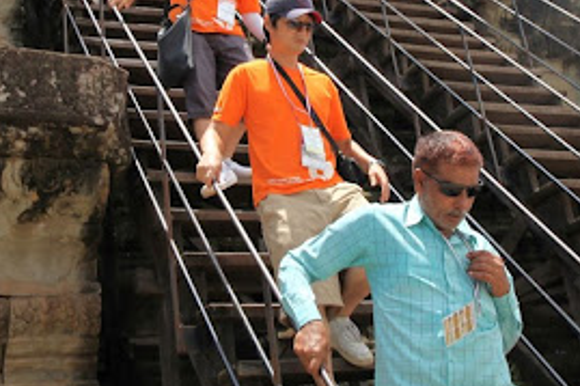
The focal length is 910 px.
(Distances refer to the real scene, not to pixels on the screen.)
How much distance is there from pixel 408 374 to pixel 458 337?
185mm

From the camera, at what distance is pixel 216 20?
17.0 ft

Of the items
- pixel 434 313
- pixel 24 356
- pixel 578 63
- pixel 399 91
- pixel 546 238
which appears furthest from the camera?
pixel 578 63

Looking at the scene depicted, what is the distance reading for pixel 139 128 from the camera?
5.18 meters

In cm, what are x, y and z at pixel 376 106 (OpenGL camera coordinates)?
(68, 68, -711)

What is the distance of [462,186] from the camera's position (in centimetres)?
283

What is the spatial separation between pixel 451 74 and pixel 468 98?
1.24ft

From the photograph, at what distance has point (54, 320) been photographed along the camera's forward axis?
3836mm

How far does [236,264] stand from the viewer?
423cm

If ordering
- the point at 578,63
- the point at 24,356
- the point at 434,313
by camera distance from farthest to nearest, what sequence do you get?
the point at 578,63, the point at 24,356, the point at 434,313

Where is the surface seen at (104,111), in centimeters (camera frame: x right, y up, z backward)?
(-81, 36, -393)

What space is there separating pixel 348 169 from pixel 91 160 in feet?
5.07

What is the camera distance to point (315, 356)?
2.66 metres

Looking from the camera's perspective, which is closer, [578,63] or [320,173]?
[320,173]

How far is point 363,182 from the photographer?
4990 millimetres

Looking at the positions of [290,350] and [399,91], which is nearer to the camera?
[290,350]

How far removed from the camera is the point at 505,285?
2.88 metres

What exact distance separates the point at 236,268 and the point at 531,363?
5.66 feet

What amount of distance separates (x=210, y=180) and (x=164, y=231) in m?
0.53

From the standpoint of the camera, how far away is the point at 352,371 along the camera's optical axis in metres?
4.16

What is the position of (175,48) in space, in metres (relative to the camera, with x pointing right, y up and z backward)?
(-0.63, 0.79, -4.91)

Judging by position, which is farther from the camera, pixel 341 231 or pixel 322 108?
pixel 322 108

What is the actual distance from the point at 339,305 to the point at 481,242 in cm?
80
